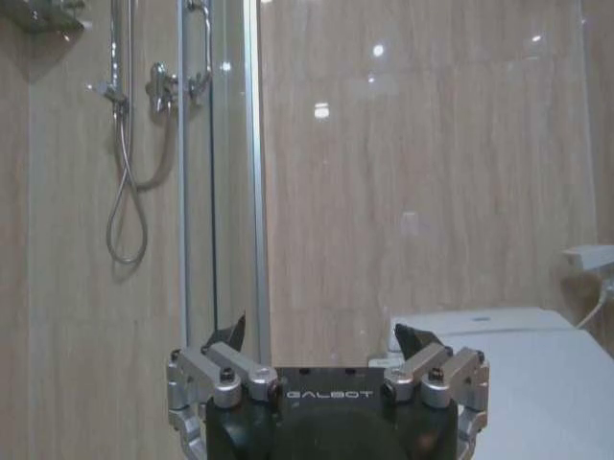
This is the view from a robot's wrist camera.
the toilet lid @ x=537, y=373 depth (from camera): 22.8 in.
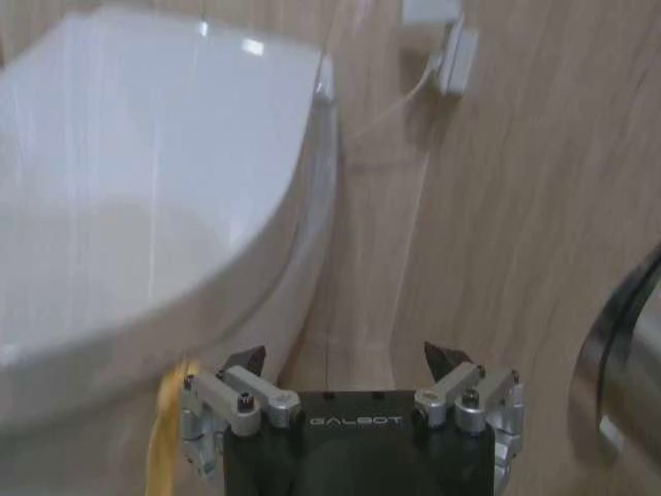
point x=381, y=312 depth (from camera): 38.9 in.
